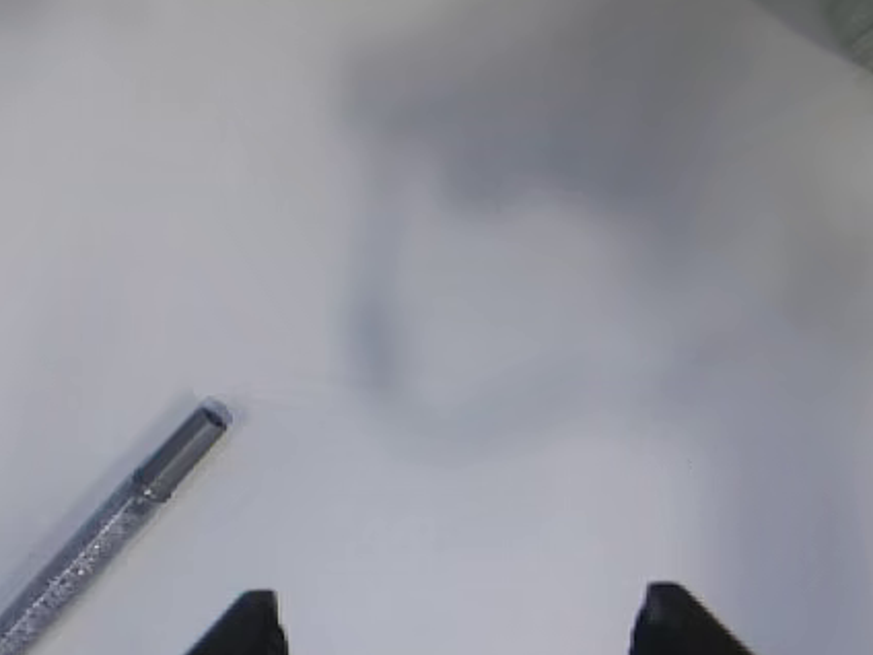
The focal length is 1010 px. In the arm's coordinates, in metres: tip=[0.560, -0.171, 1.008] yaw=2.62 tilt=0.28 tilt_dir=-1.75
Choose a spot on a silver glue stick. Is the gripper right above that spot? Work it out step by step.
Silver glue stick: at (89, 550)
Where the gripper would land: (503, 377)
Offset right in the image ≈ -0.137 m
Offset up in the image ≈ -0.057 m
Image right, in the arm's axes = (cos(yaw), sin(yaw)) = (cos(2.62), sin(2.62)) = (-0.867, 0.498)
Image up, in the arm's axes = (-sin(yaw), cos(yaw)) = (-0.498, -0.867)
Move = offset right × image right + offset up × image up = -0.137 × (-0.867, 0.498) + (-0.057) × (-0.498, -0.867) = (0.147, -0.019) m
Target = tip + move = (0.560, -0.171) + (0.147, -0.019) = (0.707, -0.190) m
Length of the move = √(0.147² + (-0.019)²) = 0.148 m
Lined up (within 0.02 m)? 0.148 ≥ 0.02, so no
